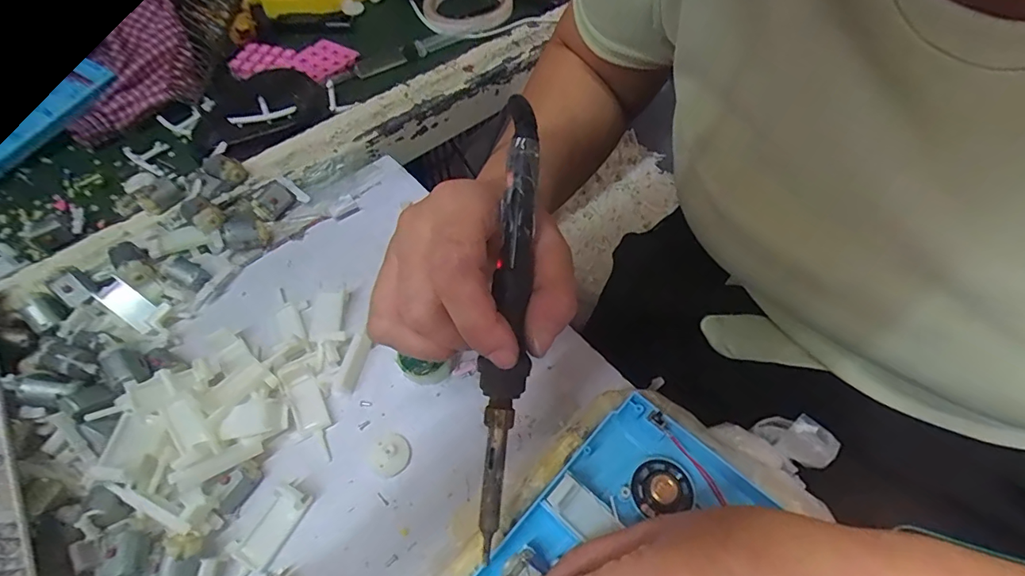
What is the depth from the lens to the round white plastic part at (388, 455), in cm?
27.6
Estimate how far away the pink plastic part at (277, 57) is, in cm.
47.9
